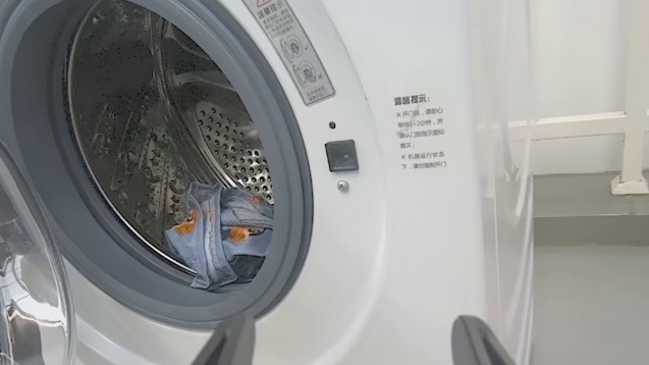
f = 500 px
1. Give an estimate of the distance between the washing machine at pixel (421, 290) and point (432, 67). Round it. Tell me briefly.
I get 15 centimeters.
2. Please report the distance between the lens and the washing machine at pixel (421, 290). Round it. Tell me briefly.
37 centimeters or so.
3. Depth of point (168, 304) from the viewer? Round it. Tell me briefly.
Maybe 52 centimeters.
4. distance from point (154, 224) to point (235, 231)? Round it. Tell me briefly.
15 centimeters or so.
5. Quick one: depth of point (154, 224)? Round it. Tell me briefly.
Somewhere near 63 centimeters.
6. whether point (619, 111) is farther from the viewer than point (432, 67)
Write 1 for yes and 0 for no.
1
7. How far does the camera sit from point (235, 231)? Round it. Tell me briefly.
Close to 55 centimeters.
